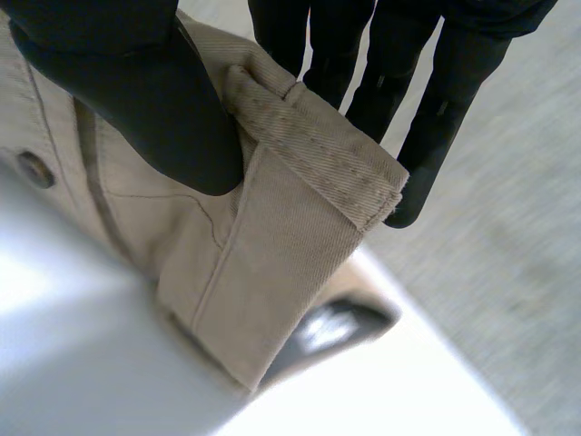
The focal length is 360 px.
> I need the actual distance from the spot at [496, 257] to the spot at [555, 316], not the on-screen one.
Looks like 10.0 centimetres.
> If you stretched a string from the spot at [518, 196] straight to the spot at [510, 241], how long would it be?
6.1 centimetres or so.
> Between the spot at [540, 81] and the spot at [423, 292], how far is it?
roughly 32.3 centimetres
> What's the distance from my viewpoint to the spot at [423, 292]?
Estimated at 53.1 centimetres.
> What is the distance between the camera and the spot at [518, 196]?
Somewhere near 47.4 centimetres.
